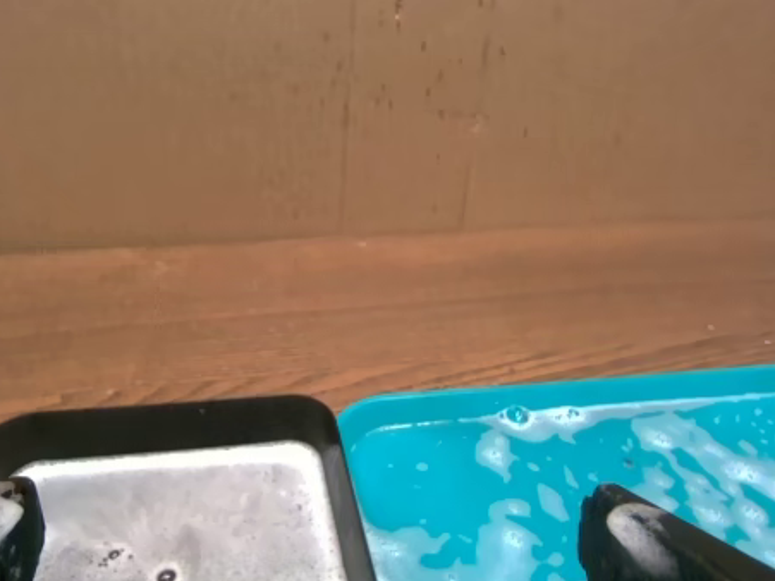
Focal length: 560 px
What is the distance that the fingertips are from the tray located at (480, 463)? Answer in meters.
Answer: Roughly 0.260 meters
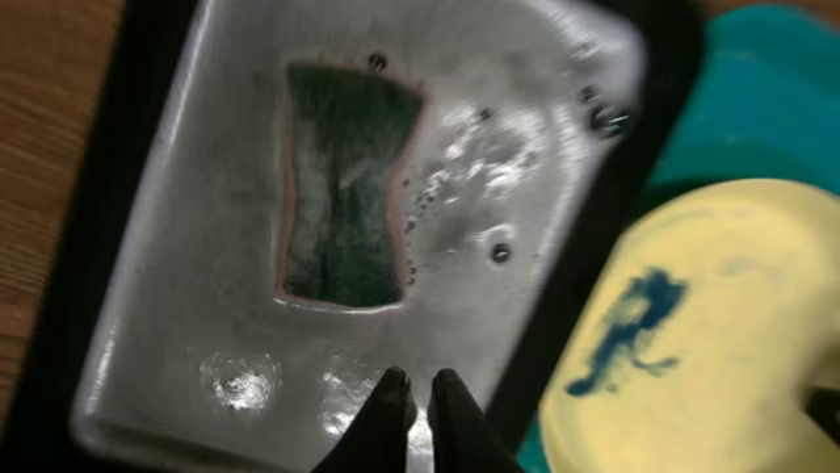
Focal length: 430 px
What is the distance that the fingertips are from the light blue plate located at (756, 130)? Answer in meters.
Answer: Roughly 0.209 meters
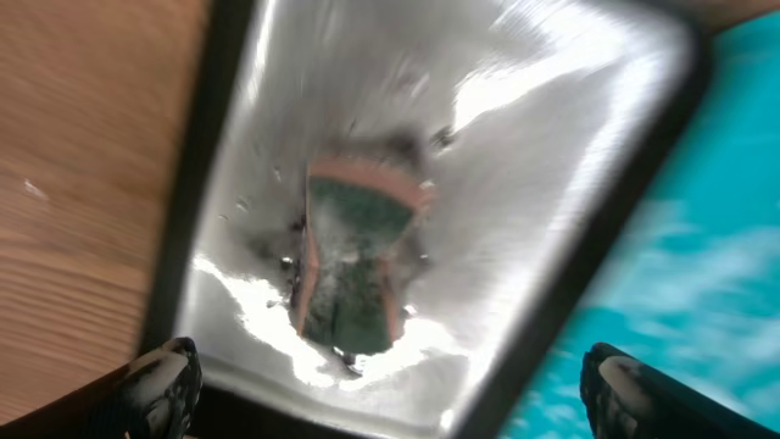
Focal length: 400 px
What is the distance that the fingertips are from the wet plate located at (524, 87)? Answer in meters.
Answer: Roughly 0.137 meters
